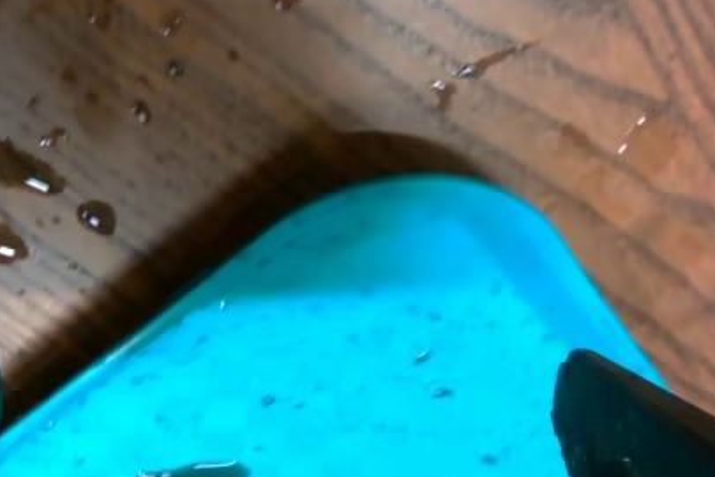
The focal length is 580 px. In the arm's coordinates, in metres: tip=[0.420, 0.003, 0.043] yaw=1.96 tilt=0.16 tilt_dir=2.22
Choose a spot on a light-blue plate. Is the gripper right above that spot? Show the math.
Light-blue plate: pixel (348, 364)
Where the gripper would land: (247, 256)
Gap right in the picture: about 0.029 m
Gap up in the picture: about -0.042 m
Picture right, in the arm's axes = (cos(yaw), sin(yaw)) = (cos(1.96), sin(1.96)) = (-0.379, 0.925)
Picture up, in the arm's axes = (-sin(yaw), cos(yaw)) = (-0.925, -0.379)
Move = gap right * picture right + gap up * picture up = 0.029 * (-0.379, 0.925) + (-0.042) * (-0.925, -0.379) = (0.028, 0.043) m
Goal = tip + move = (0.420, 0.003) + (0.028, 0.043) = (0.448, 0.046) m
Distance to move = sqrt(0.028^2 + 0.043^2) = 0.051 m
Lined up (within 0.02 m)? 0.051 >= 0.02, so no
